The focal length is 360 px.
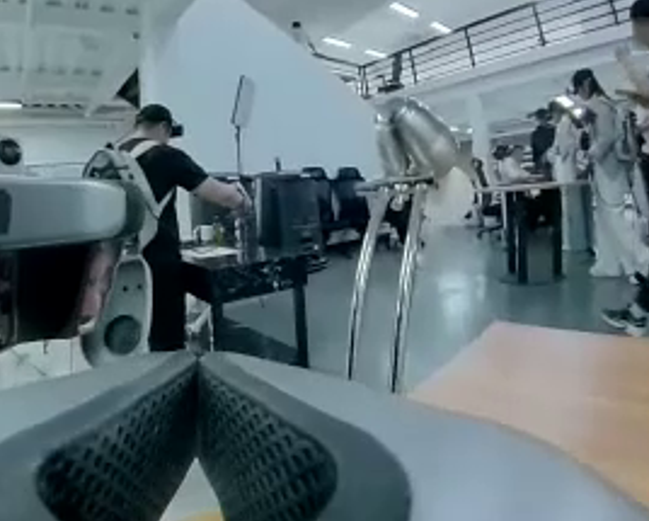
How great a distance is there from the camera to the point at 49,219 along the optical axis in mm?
110

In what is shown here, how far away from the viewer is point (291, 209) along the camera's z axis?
3.702 meters

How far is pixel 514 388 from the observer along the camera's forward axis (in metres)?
0.690

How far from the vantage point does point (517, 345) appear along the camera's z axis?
0.868 metres

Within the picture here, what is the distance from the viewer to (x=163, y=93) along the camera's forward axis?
8.297 feet

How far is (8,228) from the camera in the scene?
0.106 m

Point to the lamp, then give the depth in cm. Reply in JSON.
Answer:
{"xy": [415, 153], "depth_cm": 25.7}

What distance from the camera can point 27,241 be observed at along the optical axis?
0.358ft

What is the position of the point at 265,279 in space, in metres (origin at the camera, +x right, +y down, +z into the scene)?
(-0.248, 0.087, 1.577)

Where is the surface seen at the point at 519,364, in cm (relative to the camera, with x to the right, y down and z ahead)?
(40.9, 22.1, 77.8)

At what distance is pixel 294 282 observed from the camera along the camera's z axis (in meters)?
1.706
